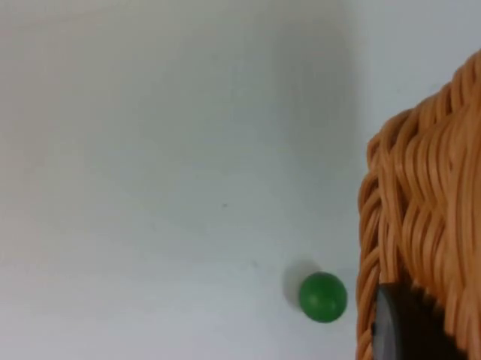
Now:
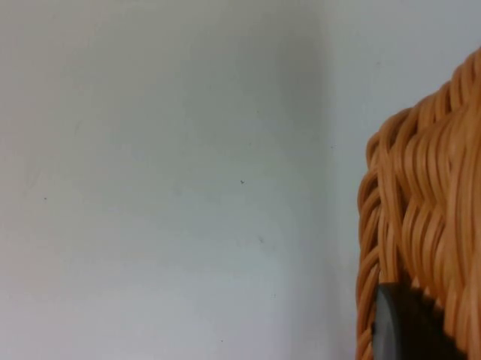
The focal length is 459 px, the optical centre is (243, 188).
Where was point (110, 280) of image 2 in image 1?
[94, 337]
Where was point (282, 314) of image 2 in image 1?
[288, 339]
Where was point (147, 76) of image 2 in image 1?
[105, 109]
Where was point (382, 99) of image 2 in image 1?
[372, 88]
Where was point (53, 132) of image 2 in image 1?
[8, 189]
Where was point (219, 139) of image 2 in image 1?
[195, 164]
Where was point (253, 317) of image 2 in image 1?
[257, 348]
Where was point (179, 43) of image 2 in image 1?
[136, 66]
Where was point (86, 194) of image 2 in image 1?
[55, 250]
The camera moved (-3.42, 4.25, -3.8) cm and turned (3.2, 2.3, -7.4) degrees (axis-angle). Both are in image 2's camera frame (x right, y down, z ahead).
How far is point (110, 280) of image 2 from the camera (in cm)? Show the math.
Match in image 1: (94, 337)
Lens distortion: small
Without the rotation = (94, 337) rotated by (-3.2, -2.3, 7.4) degrees = (50, 346)
Disparity in y = 346 - 280 = 66 px
Pixels from centre = 346 - 188 = 158 px
Depth = (focal length · move down - pixels from centre · move ahead) / disparity = (459 · 4.25 - 158 · (-3.8)) / 66 = (1950.75 - (-600.4)) / 66 = 2551.15 / 66 = 38.7 cm
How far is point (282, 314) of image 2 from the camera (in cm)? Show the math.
Match in image 1: (288, 339)
Lens distortion: small
Without the rotation = (288, 339) rotated by (-3.2, -2.3, 7.4) degrees = (248, 371)
Disparity in y = 371 - 314 = 57 px
Pixels from centre = 371 - 188 = 183 px
Depth = (focal length · move down - pixels from centre · move ahead) / disparity = (459 · 4.25 - 183 · (-3.8)) / 57 = (1950.75 - (-695.4)) / 57 = 2646.15 / 57 = 46.4 cm
